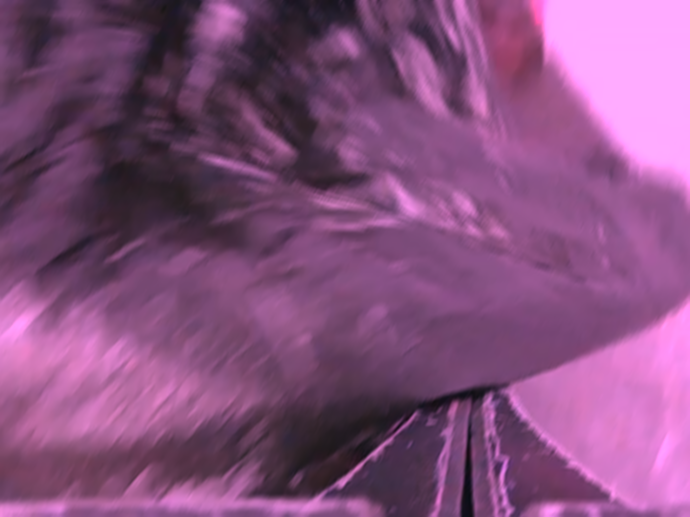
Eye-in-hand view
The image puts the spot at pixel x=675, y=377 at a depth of 16 inches.
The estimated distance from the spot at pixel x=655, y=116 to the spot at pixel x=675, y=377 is 8 inches.
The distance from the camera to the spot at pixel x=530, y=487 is 3 inches.
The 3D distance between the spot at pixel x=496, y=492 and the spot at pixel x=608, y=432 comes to 14 inches.
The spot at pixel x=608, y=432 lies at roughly 15 inches from the camera.
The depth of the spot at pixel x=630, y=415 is 15 inches.
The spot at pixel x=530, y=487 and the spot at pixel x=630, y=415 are 14 inches apart.
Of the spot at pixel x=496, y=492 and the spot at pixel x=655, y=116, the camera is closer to the spot at pixel x=496, y=492.
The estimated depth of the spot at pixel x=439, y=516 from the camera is 3 inches.
